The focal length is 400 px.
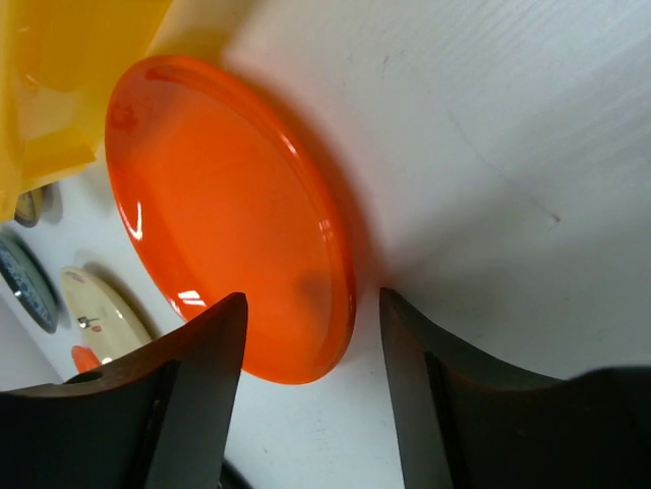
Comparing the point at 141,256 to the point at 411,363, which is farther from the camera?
the point at 141,256

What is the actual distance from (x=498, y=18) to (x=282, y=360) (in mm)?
160

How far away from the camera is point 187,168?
0.606 ft

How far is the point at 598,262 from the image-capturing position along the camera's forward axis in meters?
0.10

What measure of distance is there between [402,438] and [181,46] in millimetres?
163

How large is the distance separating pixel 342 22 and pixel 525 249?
0.08 m

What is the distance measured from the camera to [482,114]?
104 millimetres

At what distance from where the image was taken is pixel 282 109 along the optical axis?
14.4cm

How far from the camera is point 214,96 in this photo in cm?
14.6

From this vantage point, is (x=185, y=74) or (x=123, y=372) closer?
(x=123, y=372)

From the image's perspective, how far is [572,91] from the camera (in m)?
0.09

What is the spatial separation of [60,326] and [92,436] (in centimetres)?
60.2

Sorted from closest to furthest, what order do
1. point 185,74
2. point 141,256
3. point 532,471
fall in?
point 532,471, point 185,74, point 141,256

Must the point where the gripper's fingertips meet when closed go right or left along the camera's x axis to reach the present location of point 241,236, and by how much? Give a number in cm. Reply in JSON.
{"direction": "left", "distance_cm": 3.4}

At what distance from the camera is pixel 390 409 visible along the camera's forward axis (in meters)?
0.18

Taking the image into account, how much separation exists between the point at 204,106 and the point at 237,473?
0.33m

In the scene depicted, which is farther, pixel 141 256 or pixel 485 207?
pixel 141 256

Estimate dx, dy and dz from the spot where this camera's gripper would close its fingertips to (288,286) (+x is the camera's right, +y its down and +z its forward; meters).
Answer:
(-0.012, -0.002, 0.029)

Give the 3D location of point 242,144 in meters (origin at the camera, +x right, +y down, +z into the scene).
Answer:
(-0.033, -0.040, 0.155)

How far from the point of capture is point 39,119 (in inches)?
6.47

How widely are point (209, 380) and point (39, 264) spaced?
0.47 m

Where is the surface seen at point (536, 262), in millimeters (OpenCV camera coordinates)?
(59, 4, 113)

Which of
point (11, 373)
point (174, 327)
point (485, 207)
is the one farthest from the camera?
point (11, 373)

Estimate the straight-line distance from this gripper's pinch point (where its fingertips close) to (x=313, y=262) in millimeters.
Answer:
18

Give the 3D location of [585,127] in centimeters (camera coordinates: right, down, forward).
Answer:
(6.0, -2.8, 9.2)

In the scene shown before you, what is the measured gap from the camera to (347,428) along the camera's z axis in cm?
21.3

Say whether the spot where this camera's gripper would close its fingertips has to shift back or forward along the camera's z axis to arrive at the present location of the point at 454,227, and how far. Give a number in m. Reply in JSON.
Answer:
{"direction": "back", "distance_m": 0.025}
